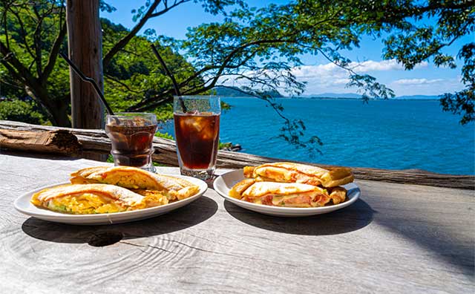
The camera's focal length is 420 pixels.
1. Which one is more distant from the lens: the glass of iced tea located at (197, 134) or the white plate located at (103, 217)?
The glass of iced tea.
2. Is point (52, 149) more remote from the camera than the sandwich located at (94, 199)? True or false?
True.
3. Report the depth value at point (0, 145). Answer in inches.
40.3 inches.
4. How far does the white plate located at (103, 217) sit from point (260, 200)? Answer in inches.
7.5 inches.
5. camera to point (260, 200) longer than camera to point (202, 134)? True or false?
False.
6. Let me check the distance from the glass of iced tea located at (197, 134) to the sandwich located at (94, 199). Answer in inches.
10.3 inches.
